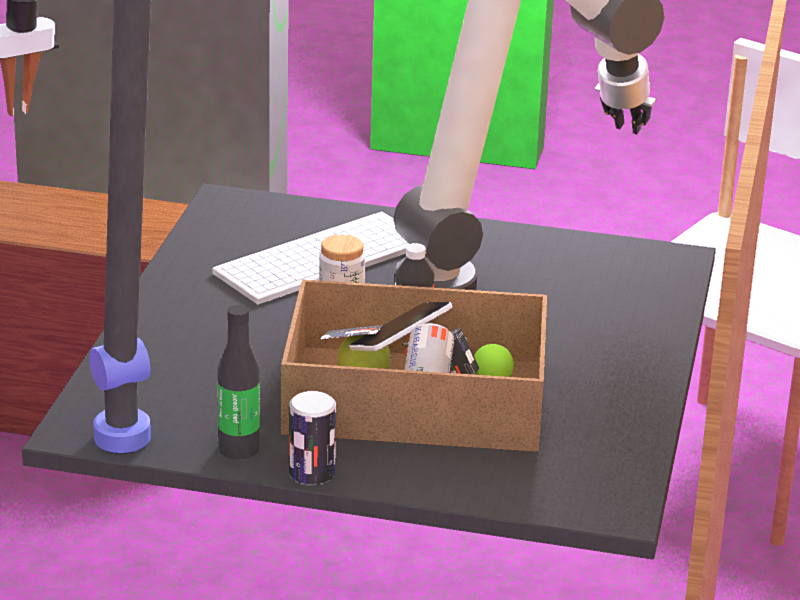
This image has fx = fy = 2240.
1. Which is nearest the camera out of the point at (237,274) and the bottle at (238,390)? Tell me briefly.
The bottle at (238,390) is closer.
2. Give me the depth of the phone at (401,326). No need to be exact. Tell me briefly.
Approximately 336 centimetres.
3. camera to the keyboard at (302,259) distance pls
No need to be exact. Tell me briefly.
Looks like 375 centimetres.
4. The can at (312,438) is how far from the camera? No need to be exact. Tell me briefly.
Roughly 315 centimetres.
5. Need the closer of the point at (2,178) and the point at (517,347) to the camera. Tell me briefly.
The point at (517,347), it seems.
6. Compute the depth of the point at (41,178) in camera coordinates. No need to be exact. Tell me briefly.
504 centimetres, roughly.
